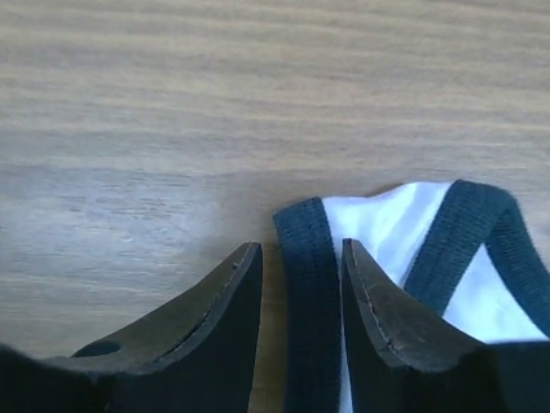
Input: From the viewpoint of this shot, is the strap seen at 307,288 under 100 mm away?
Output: no
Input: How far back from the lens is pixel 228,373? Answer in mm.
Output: approximately 99 mm
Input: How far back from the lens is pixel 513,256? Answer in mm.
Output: approximately 164 mm
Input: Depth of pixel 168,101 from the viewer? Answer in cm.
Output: approximately 16.8 cm
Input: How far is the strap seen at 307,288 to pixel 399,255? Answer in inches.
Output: approximately 1.2 in
